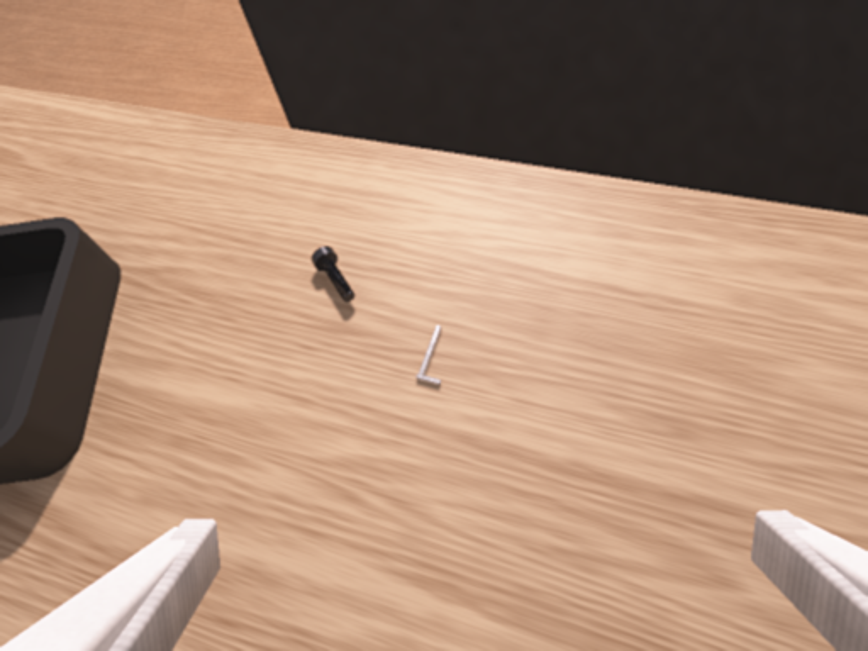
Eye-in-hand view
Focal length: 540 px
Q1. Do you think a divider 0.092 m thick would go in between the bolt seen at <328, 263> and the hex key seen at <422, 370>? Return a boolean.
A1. False

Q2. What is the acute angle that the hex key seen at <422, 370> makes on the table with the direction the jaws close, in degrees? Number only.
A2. 71

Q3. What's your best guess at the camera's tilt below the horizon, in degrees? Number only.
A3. 60

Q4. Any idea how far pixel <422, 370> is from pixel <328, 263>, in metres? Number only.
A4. 0.088

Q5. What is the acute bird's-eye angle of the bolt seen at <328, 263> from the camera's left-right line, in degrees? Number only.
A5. 59

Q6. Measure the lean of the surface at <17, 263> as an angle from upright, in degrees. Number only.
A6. 0

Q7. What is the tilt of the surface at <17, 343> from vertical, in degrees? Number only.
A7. 90

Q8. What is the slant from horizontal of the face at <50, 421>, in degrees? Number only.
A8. 90

